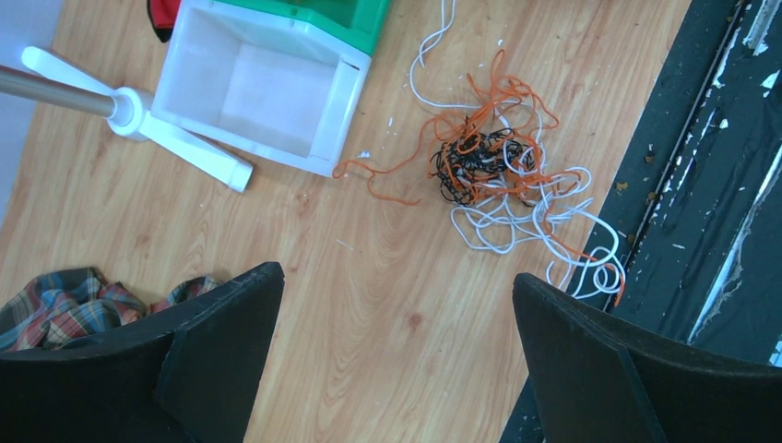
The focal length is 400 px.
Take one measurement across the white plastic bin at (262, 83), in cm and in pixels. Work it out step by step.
Real span ≈ 18.6 cm
Opposite edges: (168, 52), (353, 112)
Span in the image = √((353 - 168)² + (112 - 52)²) = 194 px
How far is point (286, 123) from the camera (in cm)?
42.7
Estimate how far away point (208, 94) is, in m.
0.426
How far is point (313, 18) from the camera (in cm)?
33.7
